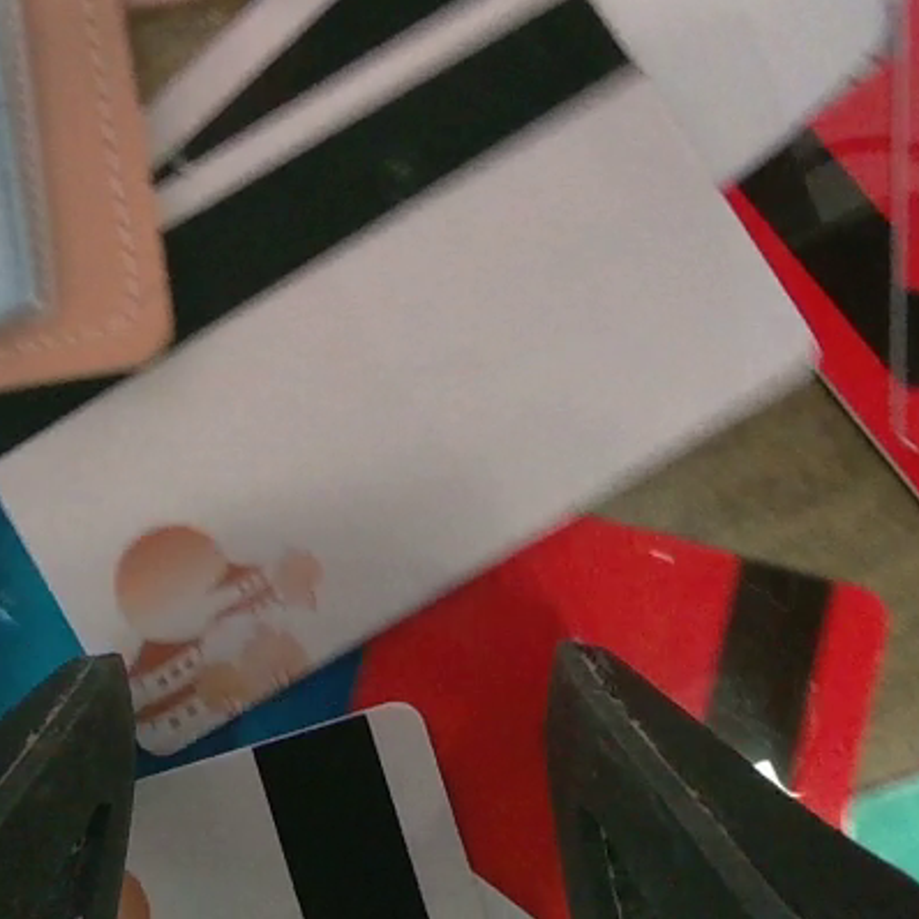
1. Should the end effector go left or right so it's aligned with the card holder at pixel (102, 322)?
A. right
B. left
B
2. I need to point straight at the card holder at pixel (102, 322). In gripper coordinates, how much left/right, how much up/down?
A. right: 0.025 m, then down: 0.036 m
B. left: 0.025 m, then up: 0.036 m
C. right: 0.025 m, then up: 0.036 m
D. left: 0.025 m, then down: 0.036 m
B
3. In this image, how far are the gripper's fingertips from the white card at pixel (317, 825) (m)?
0.013 m
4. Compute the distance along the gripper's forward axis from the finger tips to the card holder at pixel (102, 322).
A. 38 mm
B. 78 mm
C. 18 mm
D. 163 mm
C
